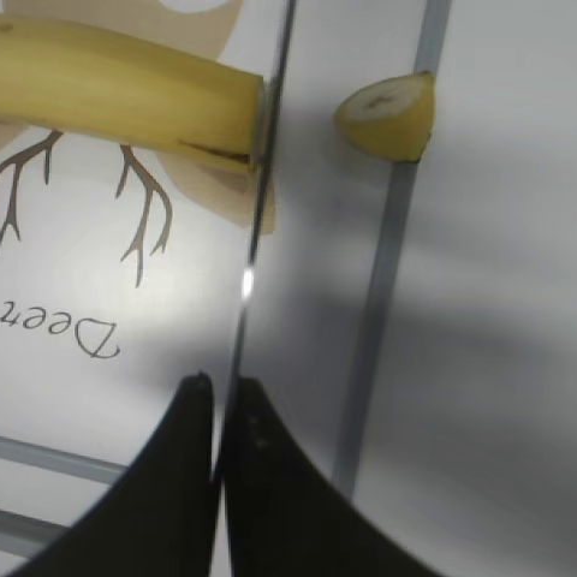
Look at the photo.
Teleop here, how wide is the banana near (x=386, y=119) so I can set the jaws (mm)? 31 millimetres
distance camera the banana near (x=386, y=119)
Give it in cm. 18 centimetres
